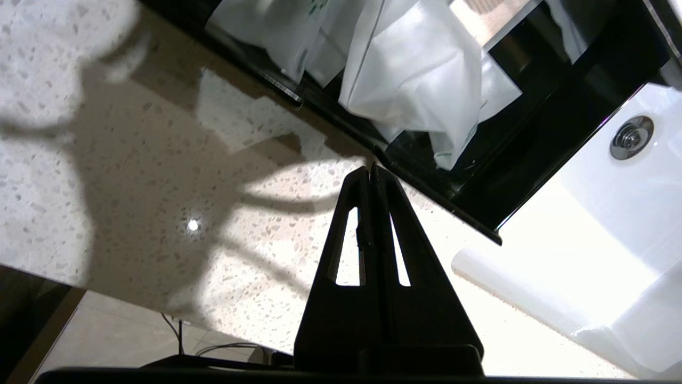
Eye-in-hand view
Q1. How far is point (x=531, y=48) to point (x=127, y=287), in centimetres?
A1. 26.7

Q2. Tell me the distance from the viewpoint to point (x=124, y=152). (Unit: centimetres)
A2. 17.7

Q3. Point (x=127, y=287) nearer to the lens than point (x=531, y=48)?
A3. no

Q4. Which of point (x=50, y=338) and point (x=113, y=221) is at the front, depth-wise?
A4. point (x=113, y=221)

